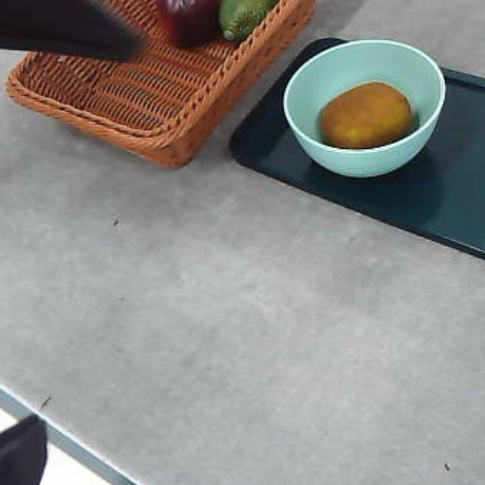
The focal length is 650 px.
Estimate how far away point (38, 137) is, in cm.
60.5
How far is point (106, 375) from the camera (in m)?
0.455
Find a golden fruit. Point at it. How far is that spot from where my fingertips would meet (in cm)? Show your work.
Where the fingertips would meet: at (289, 434), depth ≈ 12.3 cm
Golden fruit: at (366, 114), depth ≈ 48.7 cm
Ahead = object depth - fingertip depth = 48.7 - 12.3 = 36.4 cm
Right of the fingertips ≈ 6.1 cm
Down from the fingertips ≈ -15.4 cm
Distance = sqrt(ahead^2 + right^2 + down^2) = sqrt(36.4^2 + 6.1^2 + (-15.4)^2) = 40.0 cm
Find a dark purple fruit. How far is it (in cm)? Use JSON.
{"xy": [187, 5], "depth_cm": 58.5}
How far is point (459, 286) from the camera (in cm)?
45.1
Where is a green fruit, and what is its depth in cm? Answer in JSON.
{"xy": [251, 2], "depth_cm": 57.7}
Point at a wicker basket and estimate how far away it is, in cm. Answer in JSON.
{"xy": [135, 81], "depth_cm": 61.5}
